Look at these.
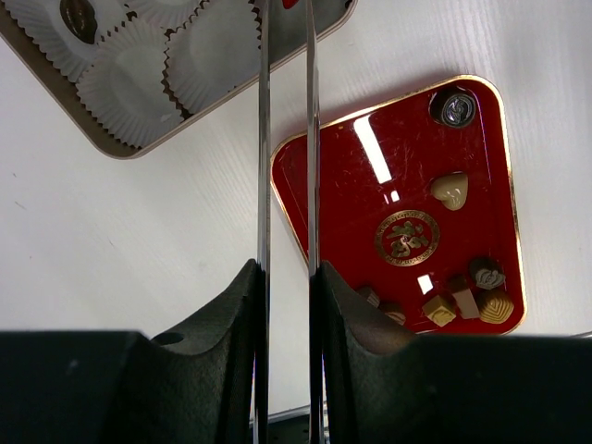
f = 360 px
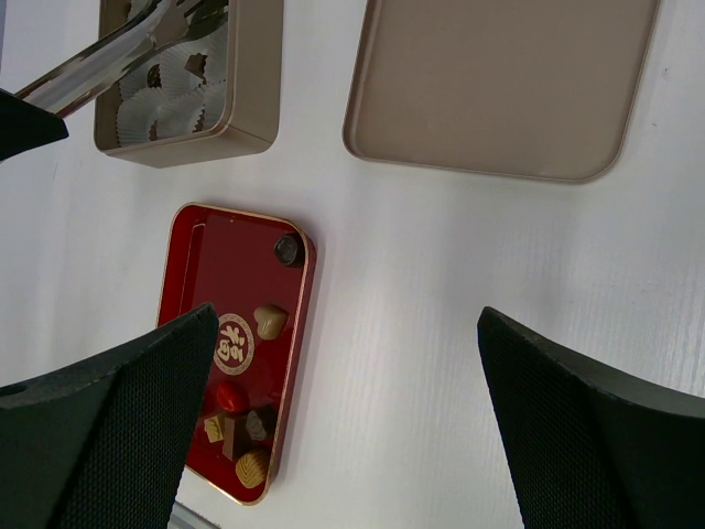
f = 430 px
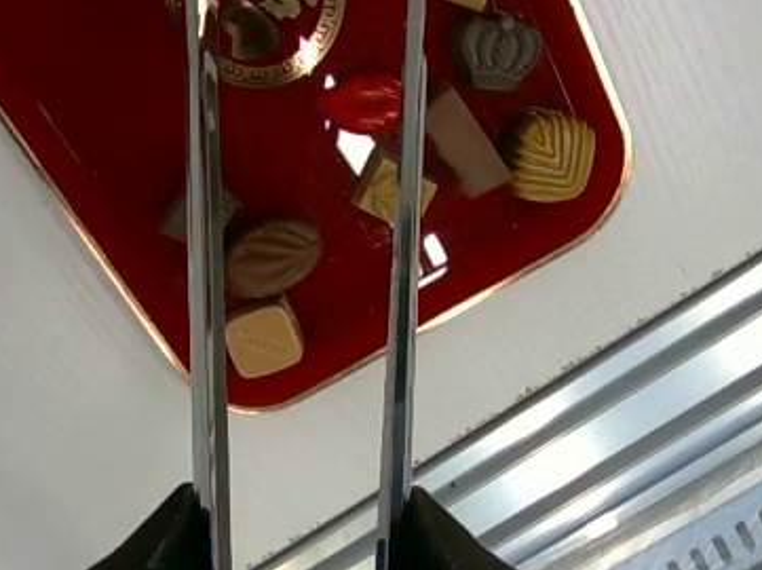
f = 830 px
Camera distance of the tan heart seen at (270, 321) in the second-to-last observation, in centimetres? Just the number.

35.4

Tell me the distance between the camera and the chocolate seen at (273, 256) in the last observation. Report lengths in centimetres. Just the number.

26.8

